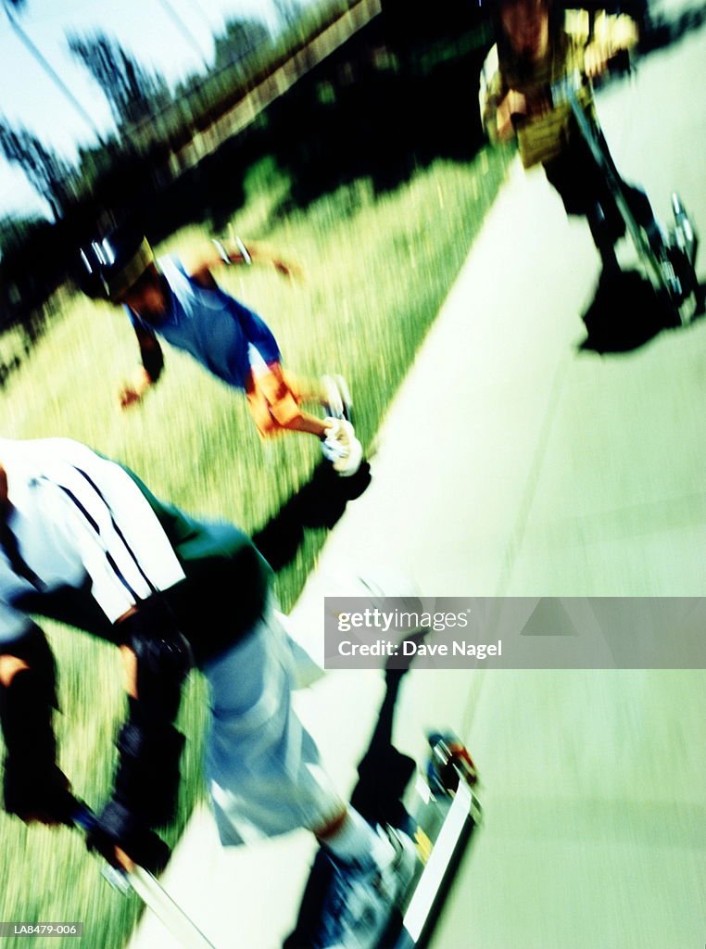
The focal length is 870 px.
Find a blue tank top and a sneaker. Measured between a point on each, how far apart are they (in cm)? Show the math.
Blue tank top: at (210, 325), depth ≈ 259.7 cm
Sneaker: at (342, 447), depth ≈ 285.0 cm
Difference across the image ≈ 52.4 cm
Depth difference = 285.0 − 259.7 = 25.3 cm
Total distance = √(difference across the image² + depth difference²) = √(52.4² + 25.3²) = 58.2 cm
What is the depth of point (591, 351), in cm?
302.5
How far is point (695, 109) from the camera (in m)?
2.871
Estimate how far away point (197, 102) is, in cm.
256.6
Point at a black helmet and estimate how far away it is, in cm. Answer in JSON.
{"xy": [113, 264], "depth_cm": 248.9}
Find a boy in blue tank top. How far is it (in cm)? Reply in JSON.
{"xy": [216, 336], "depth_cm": 260.9}
